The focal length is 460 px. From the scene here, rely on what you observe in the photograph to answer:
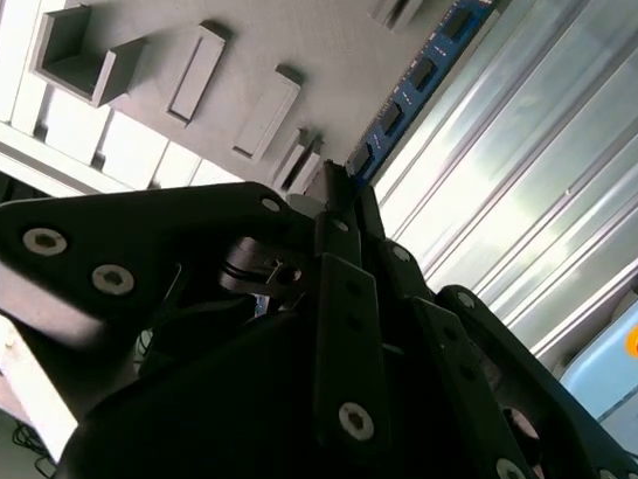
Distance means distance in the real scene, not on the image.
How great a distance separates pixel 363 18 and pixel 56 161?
0.220 meters

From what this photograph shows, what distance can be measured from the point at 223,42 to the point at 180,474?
23.4 centimetres

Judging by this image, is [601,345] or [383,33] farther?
[601,345]

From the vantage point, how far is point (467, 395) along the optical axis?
7.9cm

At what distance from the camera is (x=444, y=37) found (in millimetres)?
146

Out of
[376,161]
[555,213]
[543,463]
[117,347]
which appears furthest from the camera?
[555,213]

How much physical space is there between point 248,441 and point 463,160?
26.3 centimetres

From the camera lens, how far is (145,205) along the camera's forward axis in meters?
0.090

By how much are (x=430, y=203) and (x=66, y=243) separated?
264 millimetres

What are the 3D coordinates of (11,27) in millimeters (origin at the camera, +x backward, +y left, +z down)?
(-260, 179, -124)

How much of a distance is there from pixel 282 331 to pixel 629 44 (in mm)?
277

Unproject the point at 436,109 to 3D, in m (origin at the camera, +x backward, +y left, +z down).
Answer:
(-0.276, -0.070, -0.078)

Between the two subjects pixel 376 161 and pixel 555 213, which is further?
pixel 555 213

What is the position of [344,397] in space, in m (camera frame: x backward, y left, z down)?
(-0.068, -0.004, 0.023)

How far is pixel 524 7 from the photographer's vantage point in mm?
247

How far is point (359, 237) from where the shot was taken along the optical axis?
0.399ft

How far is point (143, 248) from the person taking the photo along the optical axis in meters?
0.080

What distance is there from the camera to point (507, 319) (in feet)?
1.171

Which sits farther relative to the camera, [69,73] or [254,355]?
[69,73]

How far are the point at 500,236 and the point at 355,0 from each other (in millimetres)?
181

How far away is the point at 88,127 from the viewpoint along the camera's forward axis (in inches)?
11.46

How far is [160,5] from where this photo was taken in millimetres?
245

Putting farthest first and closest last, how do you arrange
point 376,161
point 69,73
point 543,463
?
point 69,73 → point 376,161 → point 543,463
